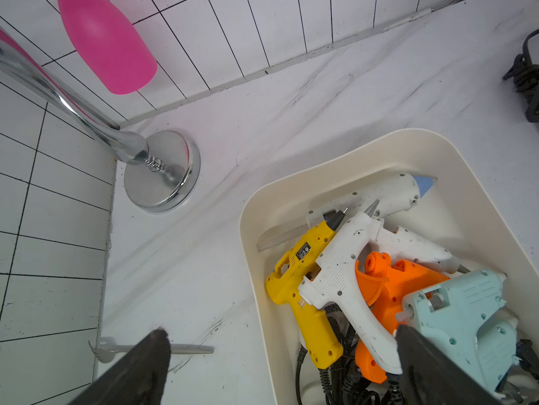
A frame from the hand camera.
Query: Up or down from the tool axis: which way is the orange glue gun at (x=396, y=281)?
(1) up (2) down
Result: 2
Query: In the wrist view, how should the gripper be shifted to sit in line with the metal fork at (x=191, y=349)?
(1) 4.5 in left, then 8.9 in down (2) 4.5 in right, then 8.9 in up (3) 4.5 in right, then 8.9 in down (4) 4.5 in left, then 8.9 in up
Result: 1
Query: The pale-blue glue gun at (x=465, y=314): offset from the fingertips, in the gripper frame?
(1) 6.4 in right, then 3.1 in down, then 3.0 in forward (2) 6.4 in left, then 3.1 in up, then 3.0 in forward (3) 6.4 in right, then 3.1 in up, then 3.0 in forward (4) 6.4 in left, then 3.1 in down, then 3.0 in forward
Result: 1
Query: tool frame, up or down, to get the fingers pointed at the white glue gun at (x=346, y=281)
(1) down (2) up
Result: 1
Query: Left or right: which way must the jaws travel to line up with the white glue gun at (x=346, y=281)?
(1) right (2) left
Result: 1
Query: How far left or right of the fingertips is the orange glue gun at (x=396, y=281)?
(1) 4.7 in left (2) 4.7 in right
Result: 2
